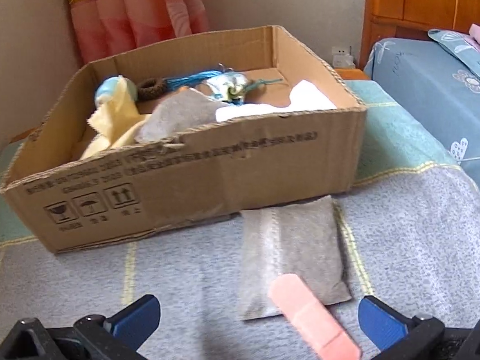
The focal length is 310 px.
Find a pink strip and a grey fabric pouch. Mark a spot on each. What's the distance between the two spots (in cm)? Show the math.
Pink strip: at (314, 321), depth ≈ 16.2 cm
Grey fabric pouch: at (292, 254), depth ≈ 18.3 cm
Offset across the image ≈ 3.8 cm
Depth offset = 18.3 - 16.2 = 2.1 cm
Distance = √(offset across the image² + depth offset²) = √(3.8² + 2.1²) = 4.3 cm
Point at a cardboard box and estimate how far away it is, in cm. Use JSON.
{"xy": [198, 172], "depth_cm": 18.0}
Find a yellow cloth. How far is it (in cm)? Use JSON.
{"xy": [116, 123], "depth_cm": 25.2}
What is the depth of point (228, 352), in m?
0.16
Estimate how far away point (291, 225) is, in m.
0.20
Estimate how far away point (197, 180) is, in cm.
18.5
